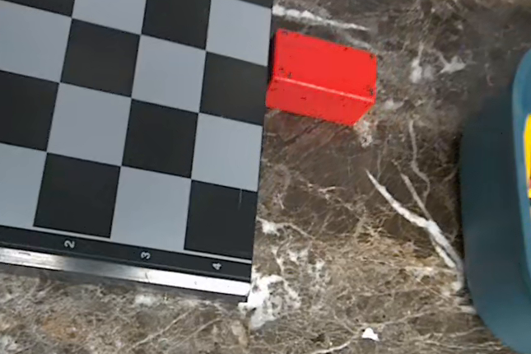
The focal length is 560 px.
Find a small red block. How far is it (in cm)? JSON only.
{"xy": [323, 76], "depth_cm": 29.0}
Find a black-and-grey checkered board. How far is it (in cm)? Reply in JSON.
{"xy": [109, 147], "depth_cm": 24.8}
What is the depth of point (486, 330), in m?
0.317
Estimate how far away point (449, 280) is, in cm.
31.8
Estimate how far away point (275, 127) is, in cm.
30.8
